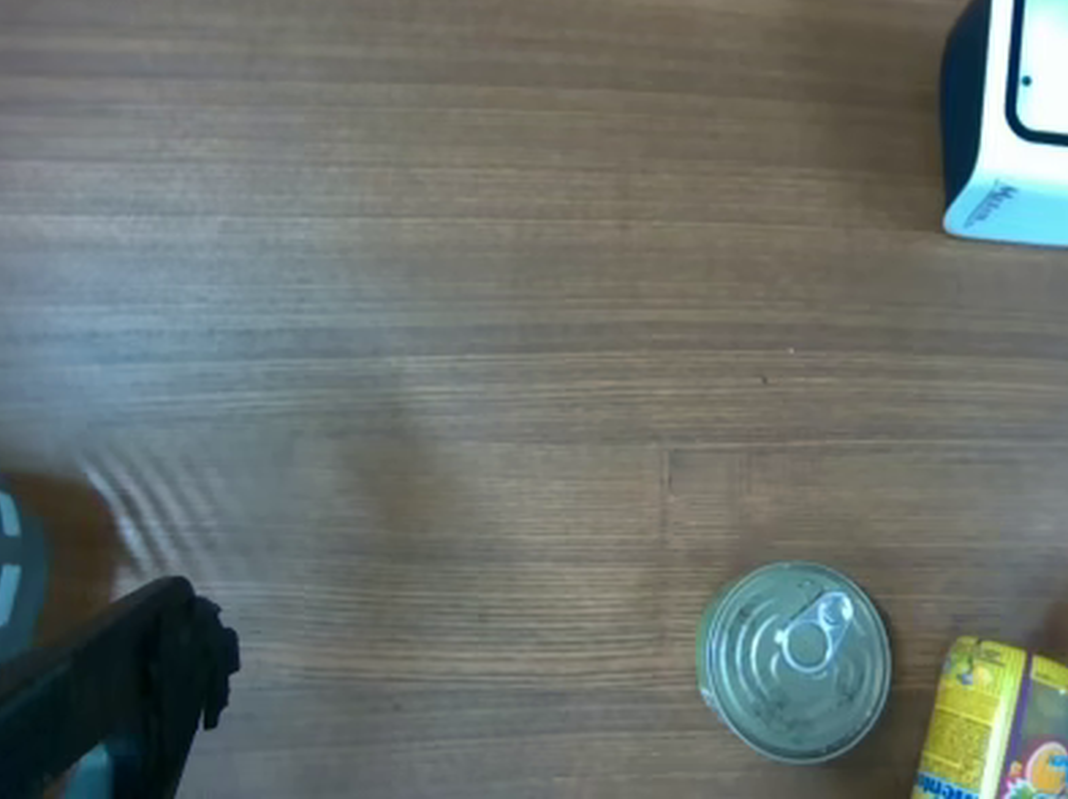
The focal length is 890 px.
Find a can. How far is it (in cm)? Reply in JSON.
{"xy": [794, 661], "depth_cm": 35.0}
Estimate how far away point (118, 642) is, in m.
0.080
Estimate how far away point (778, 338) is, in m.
0.425
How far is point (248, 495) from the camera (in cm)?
37.3
